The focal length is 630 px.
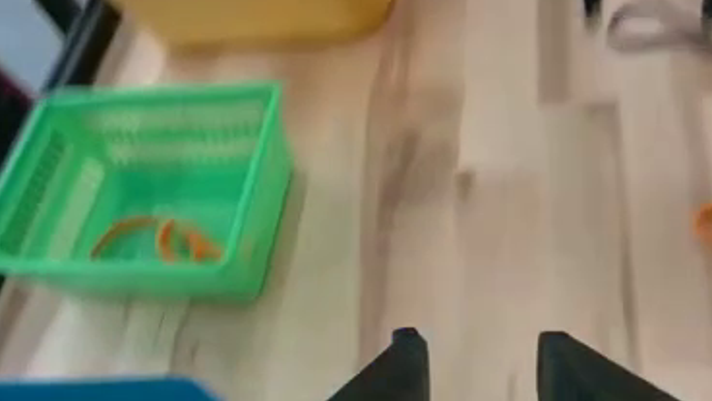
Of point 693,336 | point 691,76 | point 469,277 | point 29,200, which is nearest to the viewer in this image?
point 693,336

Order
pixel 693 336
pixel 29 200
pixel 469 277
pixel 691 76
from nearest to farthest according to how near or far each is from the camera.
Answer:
pixel 693 336, pixel 469 277, pixel 691 76, pixel 29 200

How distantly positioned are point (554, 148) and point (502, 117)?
3.8 cm

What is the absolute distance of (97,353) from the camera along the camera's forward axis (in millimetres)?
348

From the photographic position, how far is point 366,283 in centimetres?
32.3

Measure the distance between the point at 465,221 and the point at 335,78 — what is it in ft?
0.466

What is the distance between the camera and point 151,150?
0.400 meters

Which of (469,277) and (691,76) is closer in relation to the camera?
(469,277)

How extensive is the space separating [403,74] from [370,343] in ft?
0.582

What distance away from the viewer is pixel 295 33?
0.430 m

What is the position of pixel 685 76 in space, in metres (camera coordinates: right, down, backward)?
(0.185, -0.070, -0.337)

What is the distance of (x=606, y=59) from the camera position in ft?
1.180

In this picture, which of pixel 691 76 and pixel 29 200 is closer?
pixel 691 76

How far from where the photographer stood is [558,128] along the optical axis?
34.2cm

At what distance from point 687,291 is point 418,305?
0.127 metres

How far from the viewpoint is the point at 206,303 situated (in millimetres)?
345

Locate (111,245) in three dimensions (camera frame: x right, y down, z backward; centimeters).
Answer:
(-14.1, 2.7, -38.3)

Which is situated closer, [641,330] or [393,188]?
[641,330]

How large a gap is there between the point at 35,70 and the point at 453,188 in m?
1.969

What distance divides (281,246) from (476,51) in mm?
170

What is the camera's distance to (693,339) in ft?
0.849

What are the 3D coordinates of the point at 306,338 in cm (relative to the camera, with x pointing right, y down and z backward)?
(-2.4, 6.9, -31.6)

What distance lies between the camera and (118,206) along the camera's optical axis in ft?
1.309
